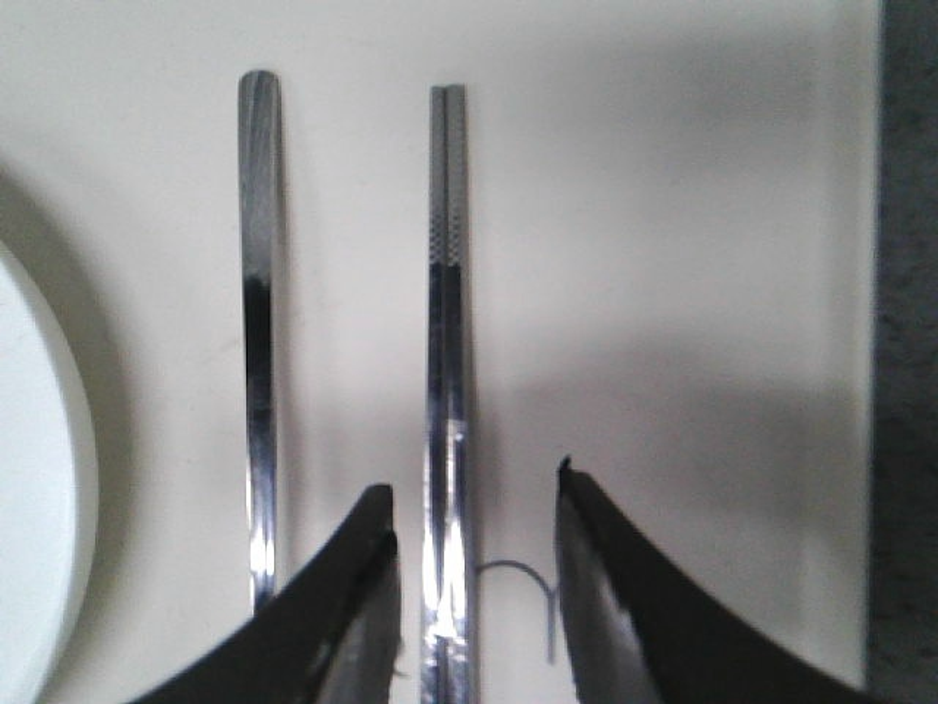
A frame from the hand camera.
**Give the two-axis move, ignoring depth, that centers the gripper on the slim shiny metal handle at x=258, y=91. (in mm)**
The offset is 52 millimetres left and 64 millimetres up.

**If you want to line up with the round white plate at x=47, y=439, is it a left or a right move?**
Left, no doubt.

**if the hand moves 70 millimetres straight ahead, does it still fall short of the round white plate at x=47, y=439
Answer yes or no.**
no

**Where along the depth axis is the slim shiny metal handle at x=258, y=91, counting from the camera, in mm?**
Close to 171 millimetres.

